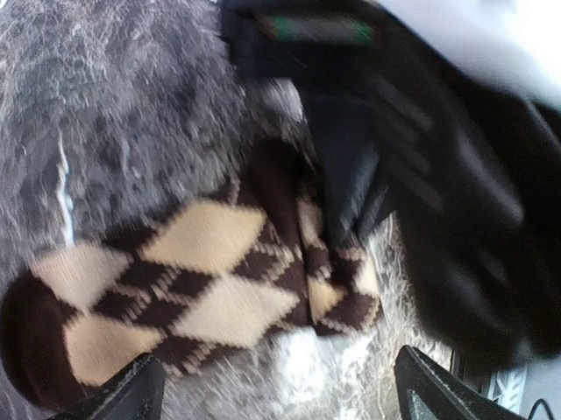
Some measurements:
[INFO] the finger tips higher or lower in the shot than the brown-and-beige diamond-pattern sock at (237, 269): Lower
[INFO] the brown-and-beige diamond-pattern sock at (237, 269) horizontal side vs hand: Left
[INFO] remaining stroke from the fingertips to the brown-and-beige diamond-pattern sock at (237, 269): 4.9 centimetres
